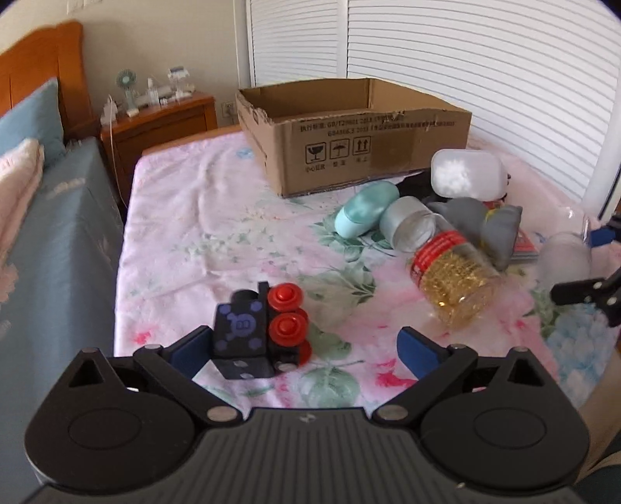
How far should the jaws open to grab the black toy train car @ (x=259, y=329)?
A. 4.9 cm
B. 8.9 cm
A
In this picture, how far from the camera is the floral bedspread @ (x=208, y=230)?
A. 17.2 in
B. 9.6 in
B
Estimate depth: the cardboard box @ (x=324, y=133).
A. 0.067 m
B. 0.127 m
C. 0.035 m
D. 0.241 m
D
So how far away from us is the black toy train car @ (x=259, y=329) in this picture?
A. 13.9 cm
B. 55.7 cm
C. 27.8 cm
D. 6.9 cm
A
